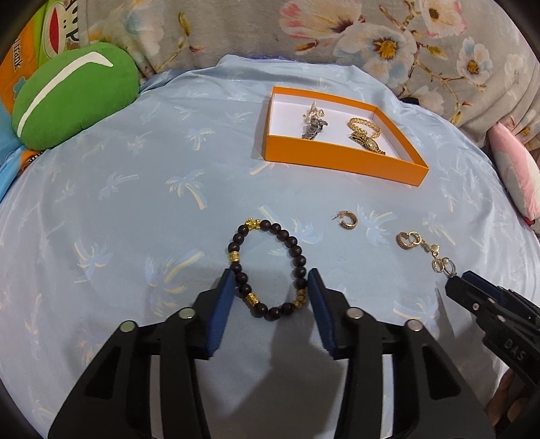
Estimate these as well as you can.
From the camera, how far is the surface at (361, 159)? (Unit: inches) 8.1 inches
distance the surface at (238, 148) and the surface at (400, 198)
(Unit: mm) 195 millimeters
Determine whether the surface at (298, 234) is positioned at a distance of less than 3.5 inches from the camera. no
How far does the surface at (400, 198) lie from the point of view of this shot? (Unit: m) 0.202 meters
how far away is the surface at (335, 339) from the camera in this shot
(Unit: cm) 6.5 centimeters
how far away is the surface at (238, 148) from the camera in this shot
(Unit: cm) 22.8 centimeters
